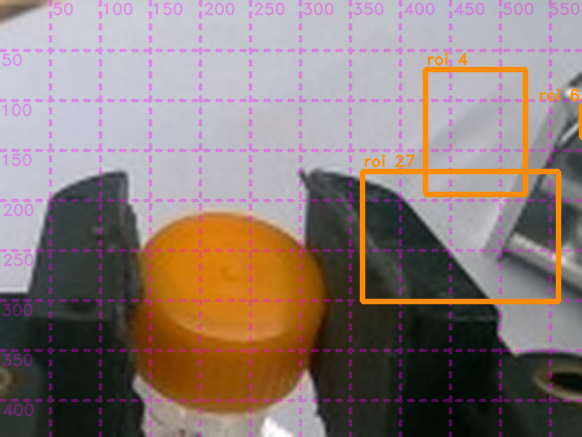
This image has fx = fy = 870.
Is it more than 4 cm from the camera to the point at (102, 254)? yes
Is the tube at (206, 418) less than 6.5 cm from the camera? no
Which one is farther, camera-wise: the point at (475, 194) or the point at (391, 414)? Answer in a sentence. Of the pair the point at (475, 194) and the point at (391, 414), the one farther out is the point at (475, 194).
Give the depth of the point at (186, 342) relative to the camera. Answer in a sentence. In this image, the depth of the point at (186, 342) is roughly 9.3 cm.
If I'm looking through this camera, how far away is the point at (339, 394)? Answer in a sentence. Along the camera's viewing axis, the point at (339, 394) is 9.6 cm out.
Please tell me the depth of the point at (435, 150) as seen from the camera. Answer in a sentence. Along the camera's viewing axis, the point at (435, 150) is 38.1 cm out.
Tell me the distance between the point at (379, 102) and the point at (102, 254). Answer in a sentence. The straight-line distance between the point at (379, 102) and the point at (102, 254) is 32.6 cm.
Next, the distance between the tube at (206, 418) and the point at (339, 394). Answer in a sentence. The distance separating the tube at (206, 418) and the point at (339, 394) is roughly 1.5 cm.
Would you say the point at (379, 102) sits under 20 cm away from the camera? no
